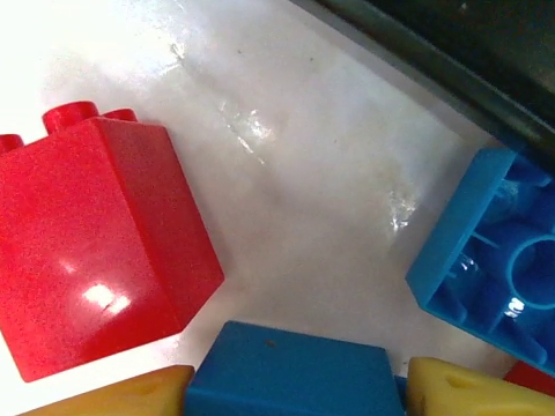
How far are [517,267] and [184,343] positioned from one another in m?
0.076

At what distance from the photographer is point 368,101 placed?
3.86 inches

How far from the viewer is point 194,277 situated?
0.089 metres

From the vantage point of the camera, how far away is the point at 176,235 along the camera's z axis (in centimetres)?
8.7

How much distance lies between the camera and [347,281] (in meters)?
0.104

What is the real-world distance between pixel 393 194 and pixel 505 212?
0.023m

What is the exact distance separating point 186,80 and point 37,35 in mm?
36

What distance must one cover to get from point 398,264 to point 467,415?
0.131 feet

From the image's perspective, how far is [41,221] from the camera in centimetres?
7.6

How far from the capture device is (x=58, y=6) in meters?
0.104

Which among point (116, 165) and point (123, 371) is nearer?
point (116, 165)

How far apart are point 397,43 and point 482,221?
43mm

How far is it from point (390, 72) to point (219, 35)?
0.038 m

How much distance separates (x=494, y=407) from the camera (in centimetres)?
6.9

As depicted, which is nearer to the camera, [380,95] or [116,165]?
[116,165]

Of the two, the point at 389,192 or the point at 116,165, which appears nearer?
the point at 116,165

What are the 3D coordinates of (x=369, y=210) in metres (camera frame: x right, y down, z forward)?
(0.021, 0.001, 0.101)

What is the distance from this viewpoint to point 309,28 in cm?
9.8

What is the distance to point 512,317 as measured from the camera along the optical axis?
0.087 meters

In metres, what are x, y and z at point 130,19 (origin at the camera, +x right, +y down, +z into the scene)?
(-0.033, -0.042, 0.102)

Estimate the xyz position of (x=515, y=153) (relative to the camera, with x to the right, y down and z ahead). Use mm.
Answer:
(39, -9, 73)
